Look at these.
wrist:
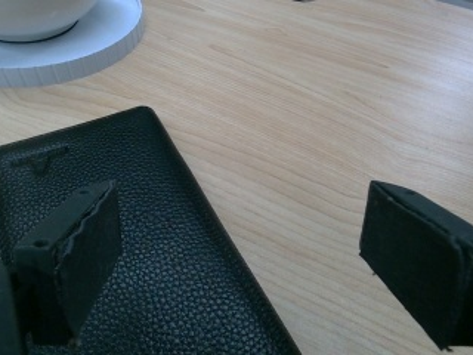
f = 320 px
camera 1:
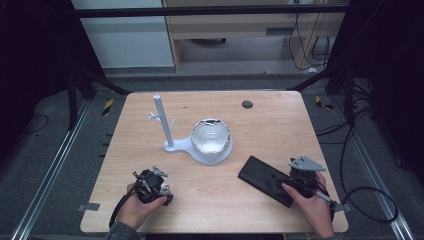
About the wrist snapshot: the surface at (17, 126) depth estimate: 19 cm.
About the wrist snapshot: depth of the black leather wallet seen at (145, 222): 14 cm.
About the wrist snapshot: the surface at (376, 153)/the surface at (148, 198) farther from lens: The surface at (376, 153).
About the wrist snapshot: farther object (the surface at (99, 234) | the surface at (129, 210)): The surface at (129, 210).
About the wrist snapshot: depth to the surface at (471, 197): 20 cm.
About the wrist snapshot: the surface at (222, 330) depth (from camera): 12 cm.
